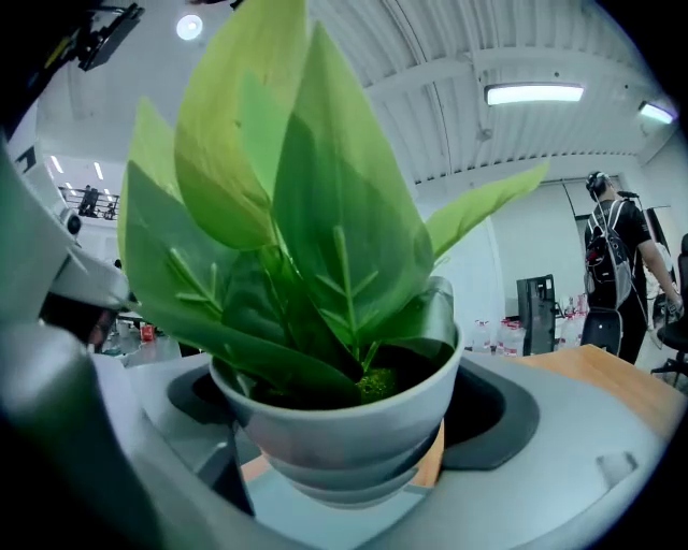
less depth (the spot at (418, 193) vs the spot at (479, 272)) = spot at (479, 272)
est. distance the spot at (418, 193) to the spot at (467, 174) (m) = 0.93
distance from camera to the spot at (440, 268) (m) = 2.42
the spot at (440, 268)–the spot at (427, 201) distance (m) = 1.21
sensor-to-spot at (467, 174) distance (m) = 2.13
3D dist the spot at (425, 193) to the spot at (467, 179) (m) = 0.78
